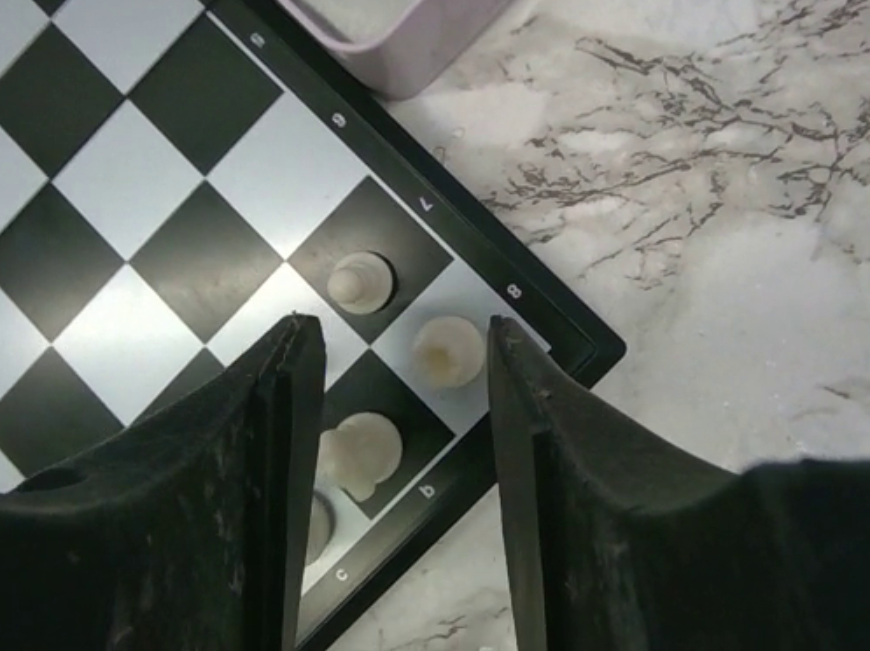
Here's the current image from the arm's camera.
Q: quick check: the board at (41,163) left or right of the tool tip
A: left
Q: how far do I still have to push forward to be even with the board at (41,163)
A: 2.7 in
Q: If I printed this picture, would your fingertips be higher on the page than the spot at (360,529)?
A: yes
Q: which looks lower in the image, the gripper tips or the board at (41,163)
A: the gripper tips
